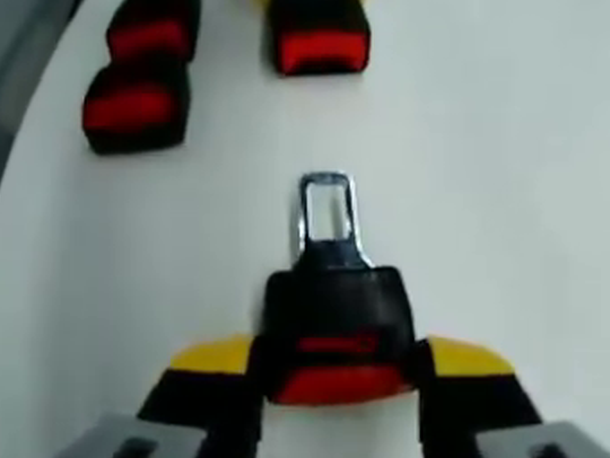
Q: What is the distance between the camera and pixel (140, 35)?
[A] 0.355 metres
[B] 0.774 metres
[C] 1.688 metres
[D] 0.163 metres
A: [D]
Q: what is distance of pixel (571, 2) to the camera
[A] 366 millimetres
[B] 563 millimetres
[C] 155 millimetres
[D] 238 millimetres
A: [D]
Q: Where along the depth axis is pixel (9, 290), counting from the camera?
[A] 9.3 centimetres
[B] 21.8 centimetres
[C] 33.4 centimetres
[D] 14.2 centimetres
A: [D]
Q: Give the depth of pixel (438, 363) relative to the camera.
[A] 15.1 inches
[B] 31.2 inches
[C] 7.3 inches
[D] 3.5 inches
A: [D]
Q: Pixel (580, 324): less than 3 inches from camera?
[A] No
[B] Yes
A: [A]
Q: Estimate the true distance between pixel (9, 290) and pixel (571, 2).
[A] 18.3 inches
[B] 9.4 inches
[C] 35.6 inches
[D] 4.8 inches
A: [A]
